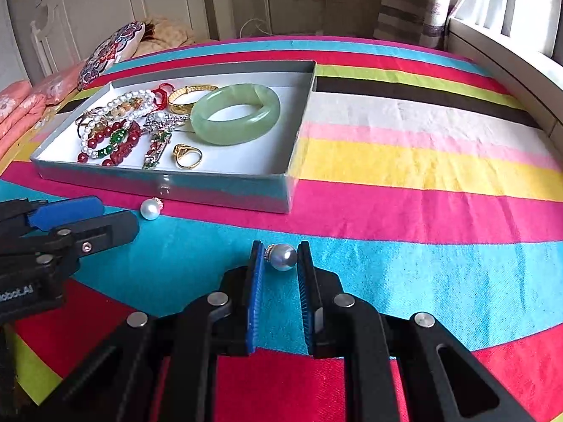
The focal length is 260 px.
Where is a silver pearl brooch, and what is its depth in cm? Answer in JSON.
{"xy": [281, 255], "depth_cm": 11.9}
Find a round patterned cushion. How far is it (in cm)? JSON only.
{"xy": [120, 46], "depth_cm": 70.0}
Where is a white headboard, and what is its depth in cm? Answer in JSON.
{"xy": [96, 2], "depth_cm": 84.2}
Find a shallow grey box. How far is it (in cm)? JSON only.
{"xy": [268, 158], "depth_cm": 18.3}
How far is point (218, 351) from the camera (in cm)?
6.3
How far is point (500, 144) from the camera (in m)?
0.183
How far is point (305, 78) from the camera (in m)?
0.247
